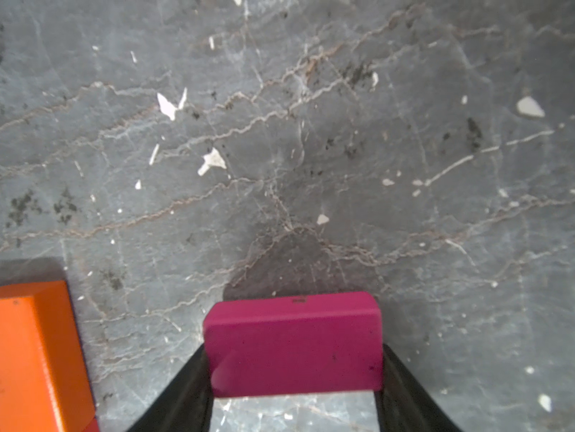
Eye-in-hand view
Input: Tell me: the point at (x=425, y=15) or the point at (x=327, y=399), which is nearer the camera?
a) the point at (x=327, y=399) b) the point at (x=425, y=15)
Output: b)
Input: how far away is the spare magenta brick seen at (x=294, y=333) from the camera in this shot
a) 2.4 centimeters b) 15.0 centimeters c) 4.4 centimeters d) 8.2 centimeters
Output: d)
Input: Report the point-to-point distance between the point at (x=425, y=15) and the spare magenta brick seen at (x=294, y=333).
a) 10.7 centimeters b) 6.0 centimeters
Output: a)
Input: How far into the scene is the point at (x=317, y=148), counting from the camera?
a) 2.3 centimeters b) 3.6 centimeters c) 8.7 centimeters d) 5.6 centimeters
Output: c)
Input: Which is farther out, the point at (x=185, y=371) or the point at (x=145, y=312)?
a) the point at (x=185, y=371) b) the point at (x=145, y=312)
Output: b)
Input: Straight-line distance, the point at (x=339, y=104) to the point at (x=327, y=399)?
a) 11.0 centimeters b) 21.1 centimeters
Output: a)
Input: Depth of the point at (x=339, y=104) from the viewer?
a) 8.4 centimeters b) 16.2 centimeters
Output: a)
